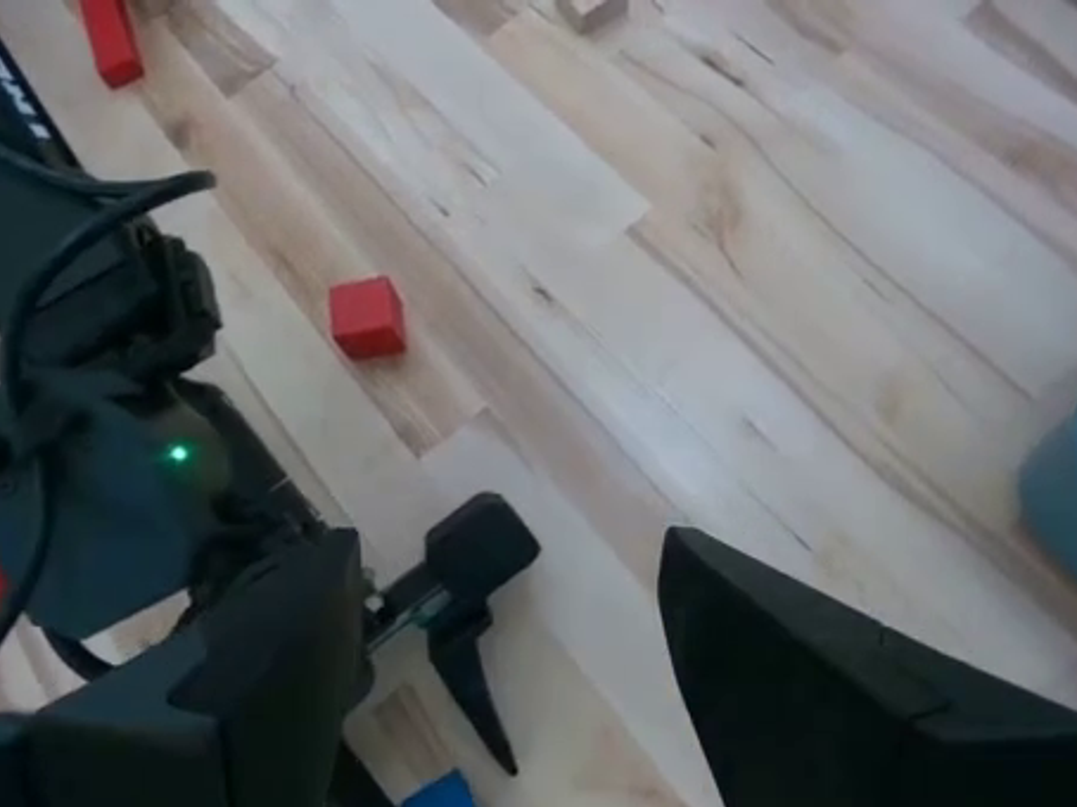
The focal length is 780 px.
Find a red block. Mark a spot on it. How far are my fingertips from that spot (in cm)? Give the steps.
Where the fingertips would meet: at (517, 564), depth: about 10.9 cm
Red block: at (368, 331), depth: about 37.6 cm
Forward = object depth - fingertip depth = 37.6 - 10.9 = 26.7 cm
Right of the fingertips: about -4.6 cm
Down from the fingertips: about -6.8 cm
Straight-line distance = sqrt(forward^2 + right^2 + down^2) = sqrt(26.7^2 + (-4.6)^2 + (-6.8)^2) = 27.9 cm
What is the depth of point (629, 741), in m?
0.326
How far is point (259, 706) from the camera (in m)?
0.066
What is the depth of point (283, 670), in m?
0.071
